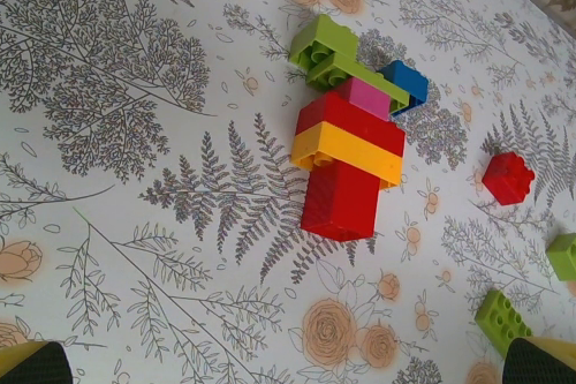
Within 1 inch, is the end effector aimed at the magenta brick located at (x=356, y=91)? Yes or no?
no

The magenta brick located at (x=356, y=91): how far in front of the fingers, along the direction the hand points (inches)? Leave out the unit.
8.2

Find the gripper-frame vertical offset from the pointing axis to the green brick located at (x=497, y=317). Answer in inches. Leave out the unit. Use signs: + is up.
-6.2

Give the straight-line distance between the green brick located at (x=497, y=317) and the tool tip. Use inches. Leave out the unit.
11.8

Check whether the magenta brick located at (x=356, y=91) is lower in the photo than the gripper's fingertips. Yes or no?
no

